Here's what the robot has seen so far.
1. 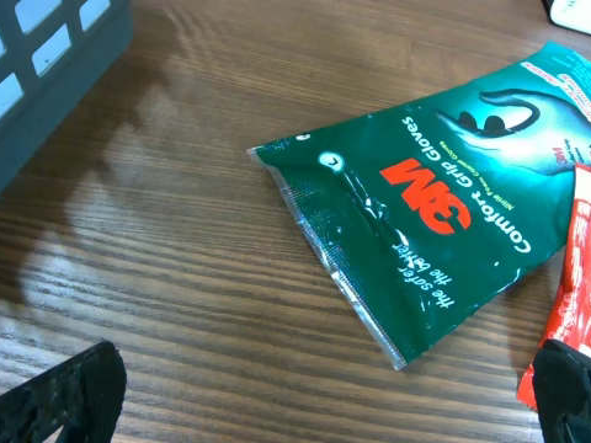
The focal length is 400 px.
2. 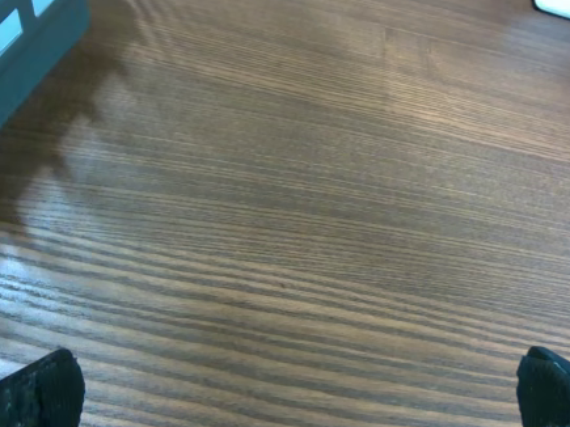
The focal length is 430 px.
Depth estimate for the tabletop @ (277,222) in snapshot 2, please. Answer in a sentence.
In camera coordinates, the tabletop @ (277,222) in snapshot 2 has a depth of 219 mm.
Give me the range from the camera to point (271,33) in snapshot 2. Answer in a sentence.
The scene depth at point (271,33) in snapshot 2 is 297 mm.
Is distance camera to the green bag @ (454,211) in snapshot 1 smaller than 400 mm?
yes
